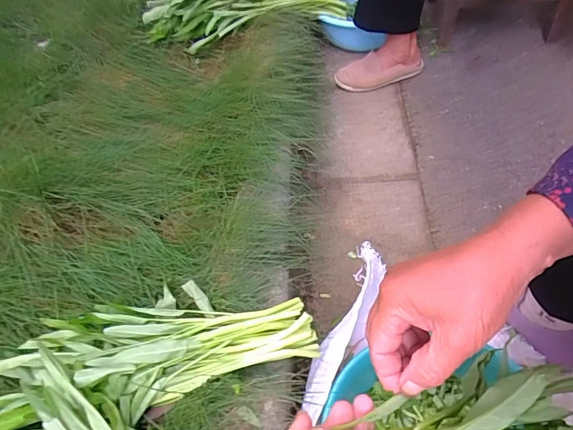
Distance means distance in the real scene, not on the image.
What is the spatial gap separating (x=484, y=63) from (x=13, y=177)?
1075 millimetres

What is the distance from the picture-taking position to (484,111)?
3.181 ft

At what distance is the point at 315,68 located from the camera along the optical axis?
0.897m

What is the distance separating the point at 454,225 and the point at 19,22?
4.321 ft

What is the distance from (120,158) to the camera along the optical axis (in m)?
0.857

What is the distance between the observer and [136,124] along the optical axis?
957 mm

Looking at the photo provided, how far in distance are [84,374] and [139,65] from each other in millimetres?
811

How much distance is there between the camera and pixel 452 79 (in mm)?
1053

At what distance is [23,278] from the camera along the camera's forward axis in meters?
0.714

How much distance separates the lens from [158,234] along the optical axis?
74.1 cm

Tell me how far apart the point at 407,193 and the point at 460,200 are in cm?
10.6

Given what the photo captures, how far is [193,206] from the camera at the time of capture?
748mm

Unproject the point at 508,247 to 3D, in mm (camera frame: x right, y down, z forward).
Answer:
(133, 20, 244)

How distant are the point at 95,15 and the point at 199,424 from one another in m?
1.142

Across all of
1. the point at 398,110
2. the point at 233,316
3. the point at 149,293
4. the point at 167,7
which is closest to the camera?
the point at 233,316

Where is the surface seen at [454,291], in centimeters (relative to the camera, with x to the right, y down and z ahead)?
(10.0, 4.5, 24.5)

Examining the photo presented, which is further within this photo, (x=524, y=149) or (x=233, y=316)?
(x=524, y=149)

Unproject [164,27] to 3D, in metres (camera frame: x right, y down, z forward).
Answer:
(-0.322, -0.503, 1.155)

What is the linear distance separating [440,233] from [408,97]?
40.6 centimetres

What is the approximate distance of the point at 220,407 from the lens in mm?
509

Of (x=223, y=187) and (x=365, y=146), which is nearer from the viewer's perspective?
(x=223, y=187)

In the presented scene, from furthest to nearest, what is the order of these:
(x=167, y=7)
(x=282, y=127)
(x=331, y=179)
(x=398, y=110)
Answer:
1. (x=167, y=7)
2. (x=398, y=110)
3. (x=331, y=179)
4. (x=282, y=127)

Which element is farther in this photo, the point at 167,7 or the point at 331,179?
the point at 167,7
